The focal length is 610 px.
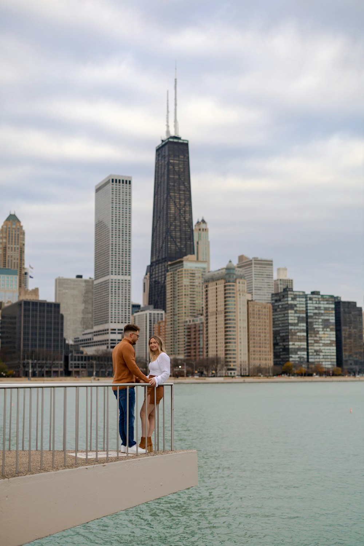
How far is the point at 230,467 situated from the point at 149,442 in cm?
1808

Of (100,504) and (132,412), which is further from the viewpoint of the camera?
(132,412)

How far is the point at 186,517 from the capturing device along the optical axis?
18.8 metres

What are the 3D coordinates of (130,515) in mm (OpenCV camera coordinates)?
(-1603, 7537, 18938)

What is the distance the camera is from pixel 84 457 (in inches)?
405

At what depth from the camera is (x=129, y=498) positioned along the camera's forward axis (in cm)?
959

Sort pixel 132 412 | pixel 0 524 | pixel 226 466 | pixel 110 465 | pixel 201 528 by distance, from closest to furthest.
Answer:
pixel 0 524 < pixel 110 465 < pixel 132 412 < pixel 201 528 < pixel 226 466

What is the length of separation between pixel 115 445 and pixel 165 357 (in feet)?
82.7

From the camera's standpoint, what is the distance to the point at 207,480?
2480 centimetres

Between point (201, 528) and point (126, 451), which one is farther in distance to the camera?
point (201, 528)

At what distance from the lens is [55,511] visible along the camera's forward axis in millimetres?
8484

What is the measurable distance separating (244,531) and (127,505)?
8674 mm

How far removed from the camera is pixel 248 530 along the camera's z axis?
55.9 ft

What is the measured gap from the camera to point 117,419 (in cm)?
1104

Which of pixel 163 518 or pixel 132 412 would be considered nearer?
pixel 132 412

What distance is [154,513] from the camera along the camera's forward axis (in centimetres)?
1939

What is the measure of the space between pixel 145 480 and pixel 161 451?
132cm

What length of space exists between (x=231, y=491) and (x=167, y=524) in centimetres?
522

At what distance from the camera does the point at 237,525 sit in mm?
17656

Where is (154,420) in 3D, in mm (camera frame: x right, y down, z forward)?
(-512, 2787, 11492)

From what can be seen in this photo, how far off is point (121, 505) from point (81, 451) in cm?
221

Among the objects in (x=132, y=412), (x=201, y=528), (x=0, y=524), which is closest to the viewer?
(x=0, y=524)

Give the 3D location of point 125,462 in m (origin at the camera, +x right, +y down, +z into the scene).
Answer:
(-0.91, 3.06, 9.80)
